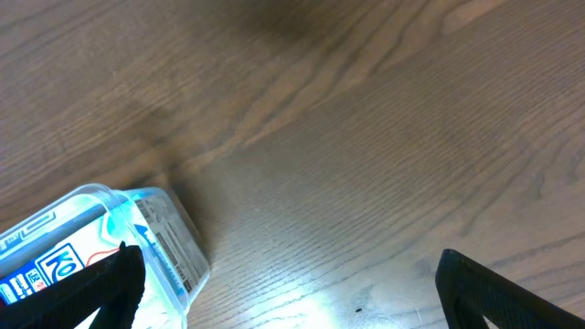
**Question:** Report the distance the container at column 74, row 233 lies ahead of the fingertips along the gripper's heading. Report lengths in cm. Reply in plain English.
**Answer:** In the gripper's forward direction, the gap from the tips to the container at column 74, row 233 measures 15.4 cm.

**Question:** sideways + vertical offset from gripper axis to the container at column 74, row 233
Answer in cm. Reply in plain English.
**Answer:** To center the container at column 74, row 233 on the tool axis, the gripper moves 20.6 cm to the left and 10.6 cm down.

